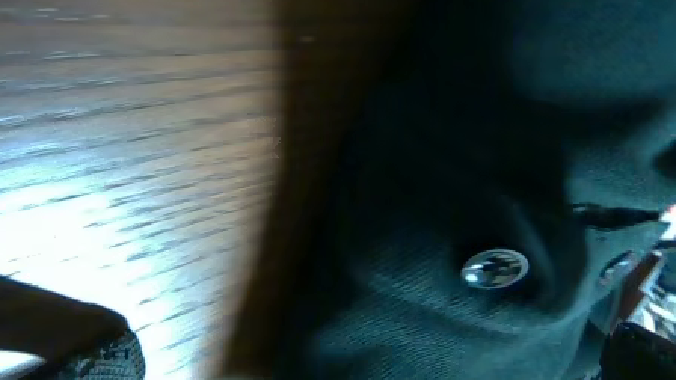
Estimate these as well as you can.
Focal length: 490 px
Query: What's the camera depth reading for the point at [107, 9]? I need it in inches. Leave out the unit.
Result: 2.9
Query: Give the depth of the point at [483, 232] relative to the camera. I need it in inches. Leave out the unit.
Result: 4.0
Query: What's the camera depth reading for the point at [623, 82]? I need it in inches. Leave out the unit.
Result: 3.9
